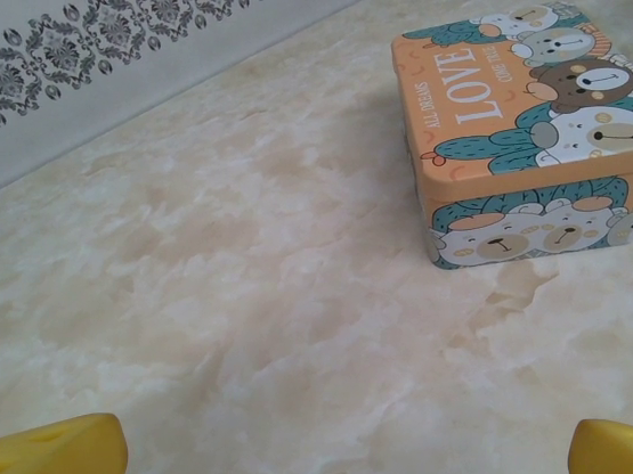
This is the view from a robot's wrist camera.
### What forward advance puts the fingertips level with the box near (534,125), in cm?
17.7 centimetres

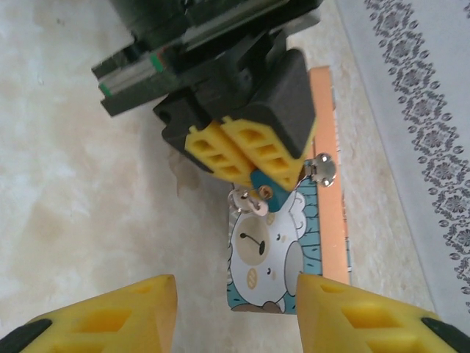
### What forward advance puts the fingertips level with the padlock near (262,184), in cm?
6.6 centimetres

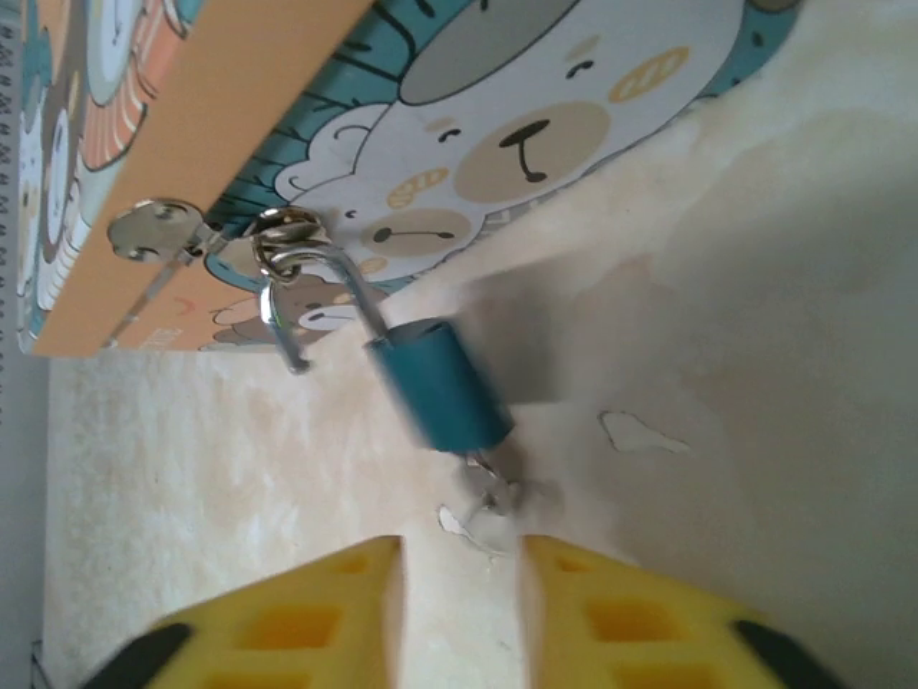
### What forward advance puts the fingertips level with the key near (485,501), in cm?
2.5 centimetres

